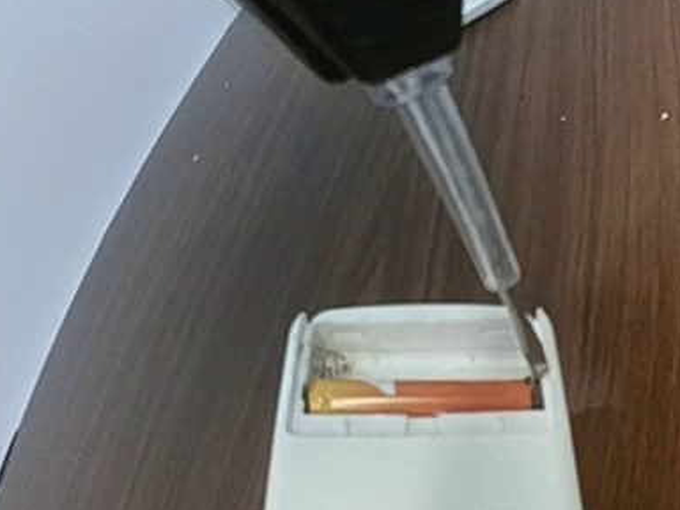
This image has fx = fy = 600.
far object point (517, 94) vs point (273, 264) = point (273, 264)
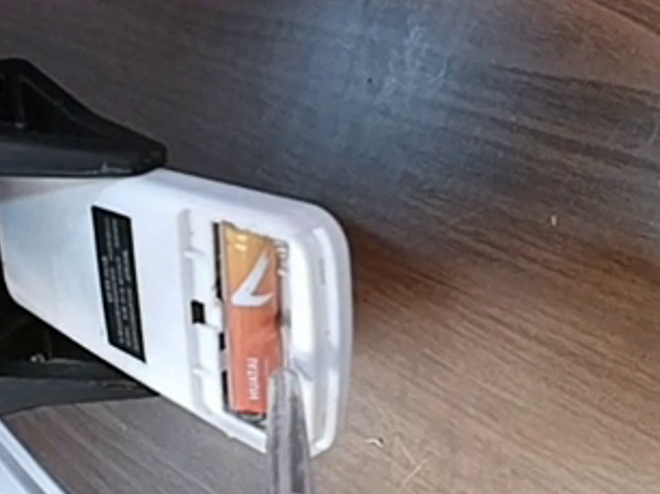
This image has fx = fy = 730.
far object point (400, 426) vs point (622, 398) = point (400, 426)
